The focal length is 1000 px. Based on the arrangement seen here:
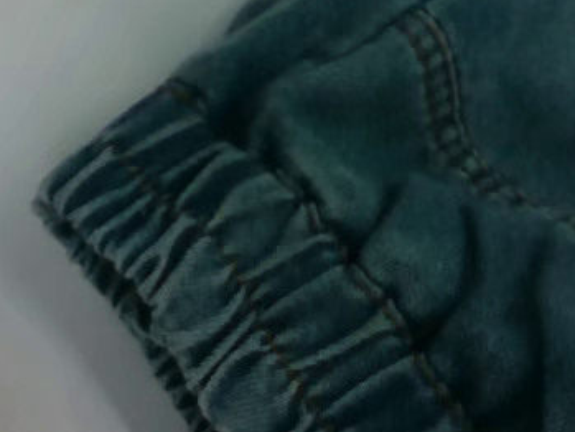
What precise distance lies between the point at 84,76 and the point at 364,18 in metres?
0.07

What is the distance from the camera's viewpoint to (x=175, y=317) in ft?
0.67

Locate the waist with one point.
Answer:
[267,348]

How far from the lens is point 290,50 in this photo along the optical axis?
9.55 inches

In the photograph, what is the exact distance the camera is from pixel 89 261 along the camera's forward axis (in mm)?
216

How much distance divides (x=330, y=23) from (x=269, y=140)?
0.122 ft

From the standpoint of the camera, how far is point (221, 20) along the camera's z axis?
0.26 meters

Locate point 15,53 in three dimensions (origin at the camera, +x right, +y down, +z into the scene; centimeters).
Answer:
(-6.8, -4.0, 24.6)

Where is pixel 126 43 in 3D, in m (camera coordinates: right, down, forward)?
(-0.041, -0.044, 0.253)

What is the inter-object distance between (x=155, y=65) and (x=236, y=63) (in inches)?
1.01

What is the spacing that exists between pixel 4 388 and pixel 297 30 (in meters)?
0.11

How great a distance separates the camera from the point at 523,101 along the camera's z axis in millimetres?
249

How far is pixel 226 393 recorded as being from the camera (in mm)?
200

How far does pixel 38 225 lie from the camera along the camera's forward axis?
0.23 meters

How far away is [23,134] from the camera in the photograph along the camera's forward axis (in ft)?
0.77
